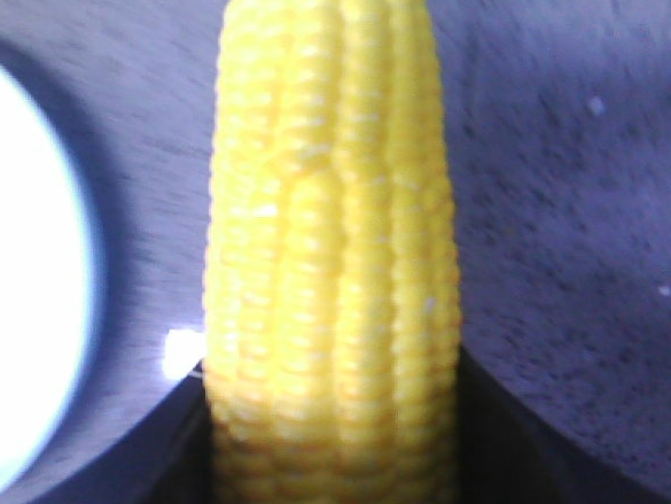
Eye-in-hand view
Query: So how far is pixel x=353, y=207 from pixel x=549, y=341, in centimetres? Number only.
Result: 11.2
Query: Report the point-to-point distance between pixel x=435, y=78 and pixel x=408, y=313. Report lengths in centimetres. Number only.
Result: 4.1
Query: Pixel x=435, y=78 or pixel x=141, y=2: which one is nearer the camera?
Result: pixel x=435, y=78
